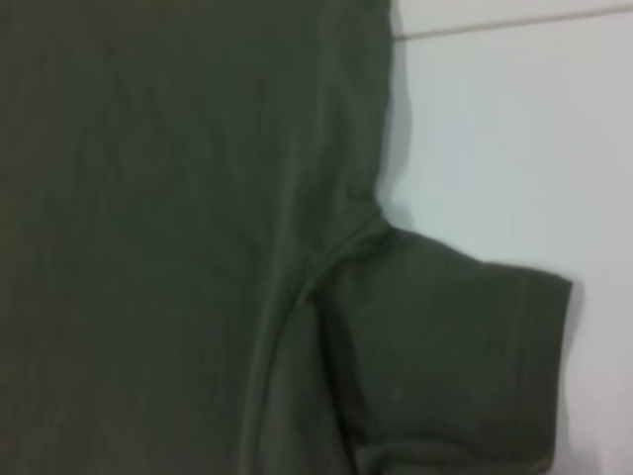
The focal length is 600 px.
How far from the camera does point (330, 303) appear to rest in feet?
0.865

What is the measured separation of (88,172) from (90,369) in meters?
0.112

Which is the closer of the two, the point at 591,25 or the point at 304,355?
the point at 304,355

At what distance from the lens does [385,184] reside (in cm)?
28.8

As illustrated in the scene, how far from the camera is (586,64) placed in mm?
292

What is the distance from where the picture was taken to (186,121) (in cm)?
33.0

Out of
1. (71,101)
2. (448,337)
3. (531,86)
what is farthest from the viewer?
(71,101)

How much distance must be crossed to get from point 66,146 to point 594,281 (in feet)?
0.922

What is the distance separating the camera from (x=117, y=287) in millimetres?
293

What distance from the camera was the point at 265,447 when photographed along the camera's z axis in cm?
24.1

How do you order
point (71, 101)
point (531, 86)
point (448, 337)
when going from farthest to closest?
point (71, 101) > point (531, 86) > point (448, 337)

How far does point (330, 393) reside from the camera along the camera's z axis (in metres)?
0.248

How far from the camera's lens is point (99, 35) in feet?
1.237

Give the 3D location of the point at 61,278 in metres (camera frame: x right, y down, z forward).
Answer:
(-0.131, 0.020, 0.302)

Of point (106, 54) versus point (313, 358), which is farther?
point (106, 54)

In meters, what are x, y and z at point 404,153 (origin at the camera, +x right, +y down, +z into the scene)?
(0.040, -0.041, 0.293)

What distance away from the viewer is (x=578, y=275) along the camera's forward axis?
24.8cm

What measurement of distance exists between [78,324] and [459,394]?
0.179m

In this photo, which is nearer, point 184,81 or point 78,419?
point 78,419

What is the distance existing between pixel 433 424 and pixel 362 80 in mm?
175

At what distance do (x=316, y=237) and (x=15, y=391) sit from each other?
157 millimetres

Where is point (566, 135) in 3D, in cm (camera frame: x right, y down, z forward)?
(11.2, -4.8, 27.8)

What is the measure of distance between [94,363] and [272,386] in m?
0.087
